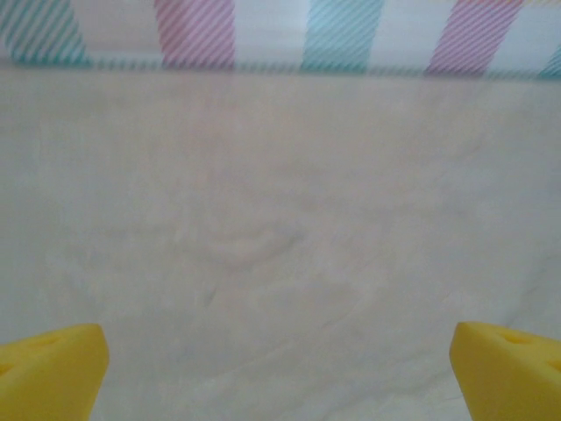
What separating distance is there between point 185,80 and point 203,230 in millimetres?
212

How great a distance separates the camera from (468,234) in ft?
0.897

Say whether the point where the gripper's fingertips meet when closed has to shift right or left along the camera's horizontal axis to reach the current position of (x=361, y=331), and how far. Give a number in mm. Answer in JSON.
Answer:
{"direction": "right", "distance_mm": 53}

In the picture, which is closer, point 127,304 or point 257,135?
point 127,304

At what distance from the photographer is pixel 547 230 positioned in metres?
0.283

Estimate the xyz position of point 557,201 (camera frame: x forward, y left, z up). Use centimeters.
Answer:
(30.7, -25.5, 0.9)

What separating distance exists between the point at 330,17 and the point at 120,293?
0.376 metres

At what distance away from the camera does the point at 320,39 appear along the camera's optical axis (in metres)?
0.423

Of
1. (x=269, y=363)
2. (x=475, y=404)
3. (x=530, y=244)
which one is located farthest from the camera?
(x=530, y=244)

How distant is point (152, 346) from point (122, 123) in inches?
8.69

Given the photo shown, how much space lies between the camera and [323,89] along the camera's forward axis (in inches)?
15.54

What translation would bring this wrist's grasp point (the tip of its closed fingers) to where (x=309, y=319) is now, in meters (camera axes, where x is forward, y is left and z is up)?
(0.126, -0.021, -0.033)

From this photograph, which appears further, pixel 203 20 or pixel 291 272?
pixel 203 20

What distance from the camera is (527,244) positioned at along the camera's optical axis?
0.272m

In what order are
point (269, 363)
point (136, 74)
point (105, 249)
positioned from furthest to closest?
point (136, 74) → point (105, 249) → point (269, 363)

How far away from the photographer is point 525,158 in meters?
0.343

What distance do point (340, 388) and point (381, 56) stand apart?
1.338 ft

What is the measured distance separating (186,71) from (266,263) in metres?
0.268

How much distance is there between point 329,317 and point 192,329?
8.6cm

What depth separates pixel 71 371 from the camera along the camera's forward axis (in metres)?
0.079

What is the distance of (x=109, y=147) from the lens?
0.999ft

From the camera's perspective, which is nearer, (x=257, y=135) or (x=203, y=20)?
(x=257, y=135)

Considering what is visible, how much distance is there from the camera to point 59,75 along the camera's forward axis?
0.371m

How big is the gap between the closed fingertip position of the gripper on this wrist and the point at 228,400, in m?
0.118

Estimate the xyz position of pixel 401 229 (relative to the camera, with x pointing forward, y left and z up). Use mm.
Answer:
(271, -99, -14)

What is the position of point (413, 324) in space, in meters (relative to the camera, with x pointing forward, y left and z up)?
(0.222, -0.089, -0.073)

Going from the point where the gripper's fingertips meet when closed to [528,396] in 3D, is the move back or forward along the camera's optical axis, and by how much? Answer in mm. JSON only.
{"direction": "back", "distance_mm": 26}
